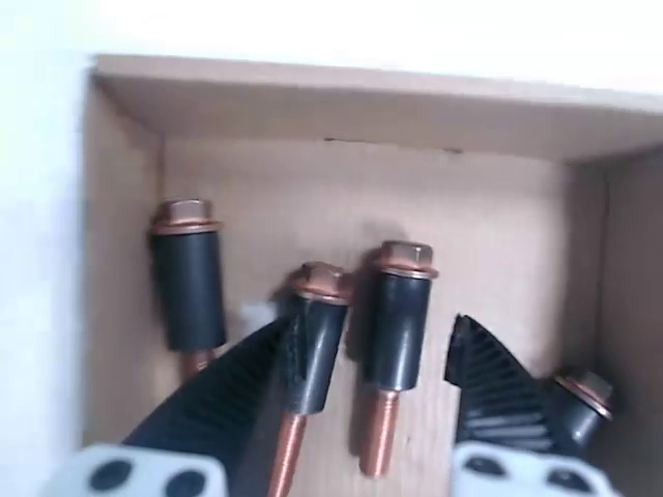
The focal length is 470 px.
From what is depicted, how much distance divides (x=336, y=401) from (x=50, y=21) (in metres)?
0.148

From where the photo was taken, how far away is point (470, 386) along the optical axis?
98 millimetres

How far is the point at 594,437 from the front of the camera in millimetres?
158

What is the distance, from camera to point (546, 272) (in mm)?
158

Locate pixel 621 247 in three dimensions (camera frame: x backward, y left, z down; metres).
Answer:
(-0.153, -0.095, 0.002)

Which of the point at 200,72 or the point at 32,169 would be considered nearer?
the point at 200,72

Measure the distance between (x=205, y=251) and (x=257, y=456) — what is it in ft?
0.213

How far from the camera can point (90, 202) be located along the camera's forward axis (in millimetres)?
115

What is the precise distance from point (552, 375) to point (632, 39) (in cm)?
11.4

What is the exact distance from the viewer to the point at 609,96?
11.4 centimetres

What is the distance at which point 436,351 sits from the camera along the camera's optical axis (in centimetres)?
15.7

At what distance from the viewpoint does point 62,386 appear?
147mm

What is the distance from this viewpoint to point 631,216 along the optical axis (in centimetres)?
14.9

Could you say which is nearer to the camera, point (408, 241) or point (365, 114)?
point (365, 114)

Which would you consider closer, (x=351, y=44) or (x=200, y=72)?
(x=200, y=72)

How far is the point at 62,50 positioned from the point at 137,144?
39mm

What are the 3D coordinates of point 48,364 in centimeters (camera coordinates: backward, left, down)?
(-14.7, 8.7, 3.9)

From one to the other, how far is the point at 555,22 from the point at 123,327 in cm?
16.2

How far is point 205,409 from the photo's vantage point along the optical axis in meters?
0.092

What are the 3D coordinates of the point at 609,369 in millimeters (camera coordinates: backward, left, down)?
(-154, -93, 42)

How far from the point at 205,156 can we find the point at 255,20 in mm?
45
